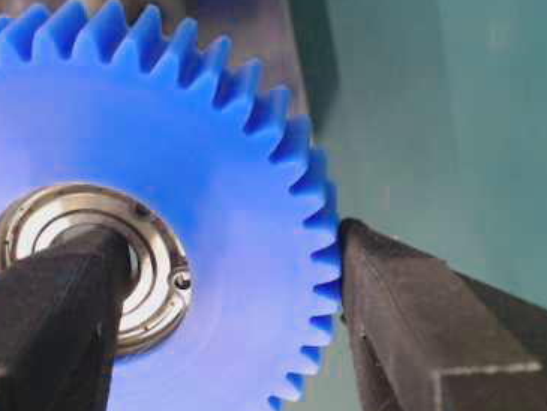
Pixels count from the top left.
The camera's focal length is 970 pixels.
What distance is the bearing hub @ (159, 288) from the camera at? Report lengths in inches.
Maybe 6.2 in.
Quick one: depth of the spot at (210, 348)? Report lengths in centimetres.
Its depth is about 16.0 cm.
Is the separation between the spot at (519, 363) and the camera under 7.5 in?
Yes.
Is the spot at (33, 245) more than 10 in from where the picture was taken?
No.
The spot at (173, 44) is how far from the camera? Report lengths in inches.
Estimated at 5.7 in.
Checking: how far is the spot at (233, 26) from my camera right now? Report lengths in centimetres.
Roughly 23.3 cm.
